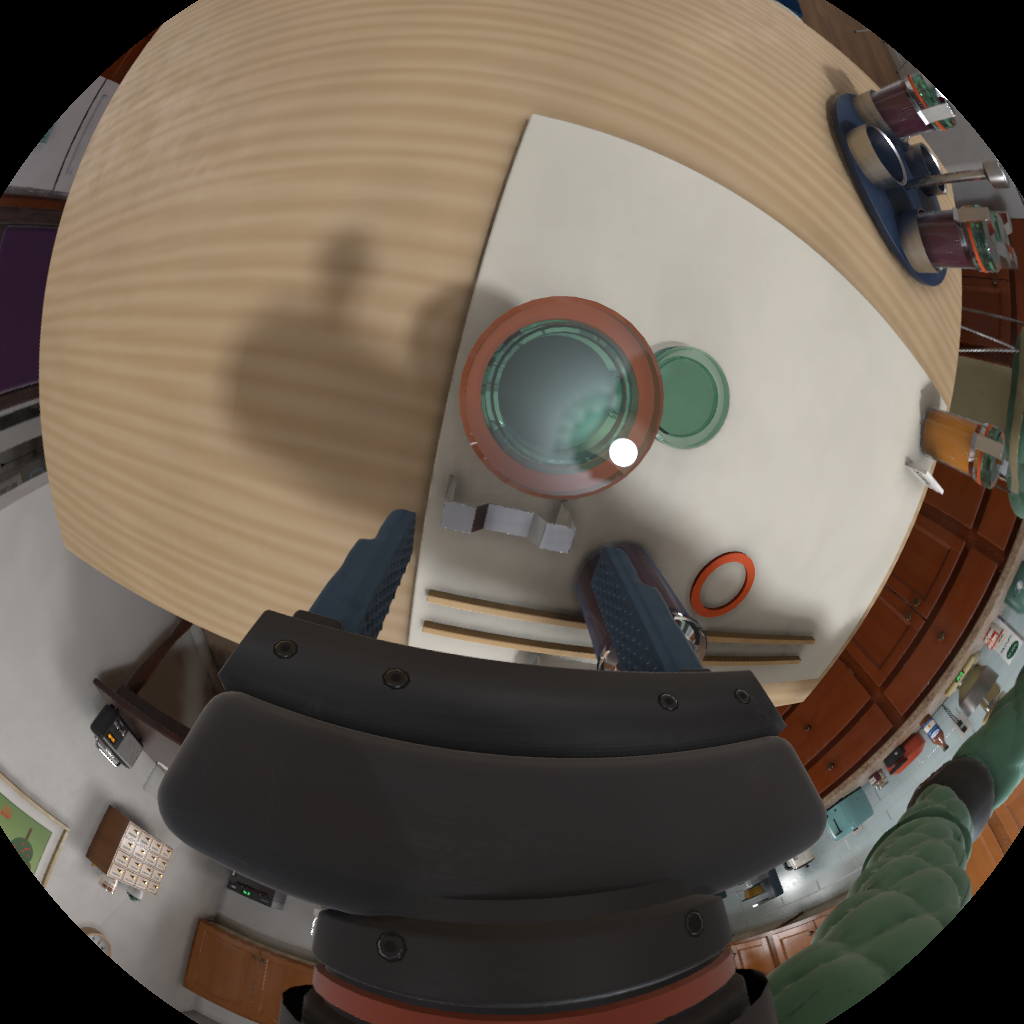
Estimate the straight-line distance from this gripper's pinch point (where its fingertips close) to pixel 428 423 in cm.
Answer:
9.3

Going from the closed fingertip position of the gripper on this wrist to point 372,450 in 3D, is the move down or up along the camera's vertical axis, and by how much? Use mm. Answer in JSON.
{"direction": "up", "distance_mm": 53}

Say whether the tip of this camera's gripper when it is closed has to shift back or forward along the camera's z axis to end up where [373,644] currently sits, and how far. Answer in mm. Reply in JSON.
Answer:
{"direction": "back", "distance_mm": 93}

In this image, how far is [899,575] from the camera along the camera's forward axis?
0.78m

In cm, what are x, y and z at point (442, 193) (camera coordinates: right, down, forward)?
(-3.9, -17.7, 14.4)

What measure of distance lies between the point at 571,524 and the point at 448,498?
6.1 cm

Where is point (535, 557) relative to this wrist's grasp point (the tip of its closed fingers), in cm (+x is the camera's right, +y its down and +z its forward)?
(1.6, 1.2, 7.2)

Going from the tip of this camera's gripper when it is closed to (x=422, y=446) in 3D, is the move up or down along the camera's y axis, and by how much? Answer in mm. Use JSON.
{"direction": "up", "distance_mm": 54}

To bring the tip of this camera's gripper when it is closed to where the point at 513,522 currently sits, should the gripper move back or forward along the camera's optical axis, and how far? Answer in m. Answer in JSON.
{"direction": "forward", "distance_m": 0.028}

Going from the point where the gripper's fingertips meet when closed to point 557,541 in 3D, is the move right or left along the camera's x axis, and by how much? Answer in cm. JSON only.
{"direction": "right", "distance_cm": 2.4}

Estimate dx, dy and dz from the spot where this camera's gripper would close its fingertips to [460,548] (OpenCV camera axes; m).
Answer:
(-0.030, 0.006, 0.068)

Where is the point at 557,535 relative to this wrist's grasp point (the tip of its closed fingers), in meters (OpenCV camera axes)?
(0.024, -0.005, 0.023)

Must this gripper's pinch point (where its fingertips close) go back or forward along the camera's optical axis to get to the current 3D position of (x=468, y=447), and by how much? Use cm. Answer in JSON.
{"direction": "forward", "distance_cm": 4.3}

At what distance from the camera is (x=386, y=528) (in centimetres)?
12.5

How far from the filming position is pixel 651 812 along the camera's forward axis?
3.6 centimetres

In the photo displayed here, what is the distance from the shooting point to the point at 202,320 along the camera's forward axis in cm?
15.8

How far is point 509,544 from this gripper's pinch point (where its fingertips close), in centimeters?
6.8

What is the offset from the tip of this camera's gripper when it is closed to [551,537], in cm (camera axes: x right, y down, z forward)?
(2.1, -0.4, 2.3)
